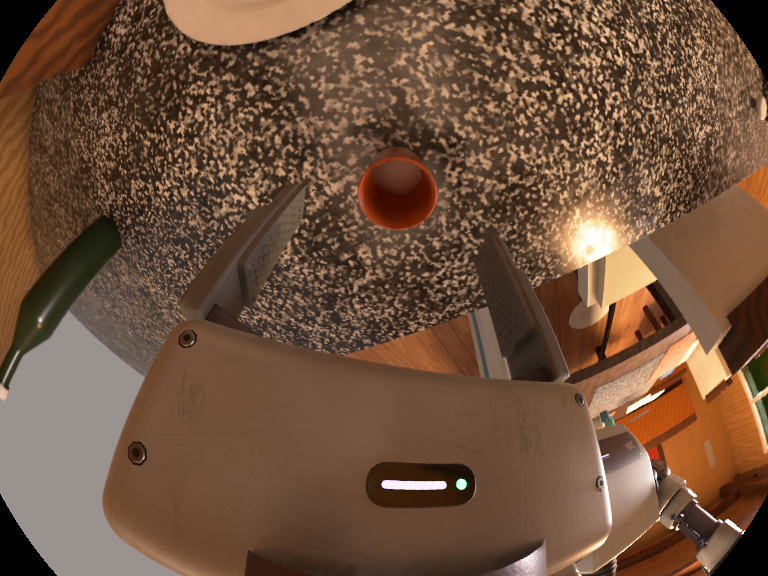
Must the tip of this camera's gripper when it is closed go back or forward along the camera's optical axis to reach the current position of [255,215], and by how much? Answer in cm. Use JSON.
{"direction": "back", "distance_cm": 4.6}

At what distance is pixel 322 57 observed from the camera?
148mm

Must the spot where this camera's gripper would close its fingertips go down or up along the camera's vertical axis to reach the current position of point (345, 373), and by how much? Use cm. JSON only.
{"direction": "down", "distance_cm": 5.1}

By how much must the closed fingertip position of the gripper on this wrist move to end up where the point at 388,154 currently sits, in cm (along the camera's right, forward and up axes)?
(-0.4, 2.7, 5.9)

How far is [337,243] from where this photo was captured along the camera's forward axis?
275 millimetres

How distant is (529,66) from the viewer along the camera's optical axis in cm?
13.9

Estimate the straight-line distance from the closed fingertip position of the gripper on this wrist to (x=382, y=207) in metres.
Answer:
0.071

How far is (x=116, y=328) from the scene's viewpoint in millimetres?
467

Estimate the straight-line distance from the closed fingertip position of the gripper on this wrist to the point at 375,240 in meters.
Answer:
0.131

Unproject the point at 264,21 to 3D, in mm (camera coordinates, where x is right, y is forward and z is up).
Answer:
(-91, 110, 204)

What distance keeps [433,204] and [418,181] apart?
5.2 cm

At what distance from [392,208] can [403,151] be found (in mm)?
49

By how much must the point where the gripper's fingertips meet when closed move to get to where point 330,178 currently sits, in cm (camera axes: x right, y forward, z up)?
(-5.6, 8.4, 6.6)

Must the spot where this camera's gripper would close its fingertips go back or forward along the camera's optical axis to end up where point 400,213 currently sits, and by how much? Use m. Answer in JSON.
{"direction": "forward", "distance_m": 0.063}

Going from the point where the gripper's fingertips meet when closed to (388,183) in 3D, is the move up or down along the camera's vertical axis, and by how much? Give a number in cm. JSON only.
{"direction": "up", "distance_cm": 5.7}

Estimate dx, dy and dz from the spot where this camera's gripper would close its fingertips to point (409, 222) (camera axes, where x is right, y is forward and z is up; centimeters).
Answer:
(1.2, 5.1, 1.4)

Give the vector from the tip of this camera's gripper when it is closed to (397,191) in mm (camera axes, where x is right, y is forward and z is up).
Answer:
(5, 82, 51)

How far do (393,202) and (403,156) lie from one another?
5.9 centimetres

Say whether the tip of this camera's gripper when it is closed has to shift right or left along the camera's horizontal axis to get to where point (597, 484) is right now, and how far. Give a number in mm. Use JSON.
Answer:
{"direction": "right", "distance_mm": 43}

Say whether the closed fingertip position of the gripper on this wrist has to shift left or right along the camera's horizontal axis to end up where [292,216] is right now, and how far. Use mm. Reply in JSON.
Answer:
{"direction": "left", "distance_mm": 51}
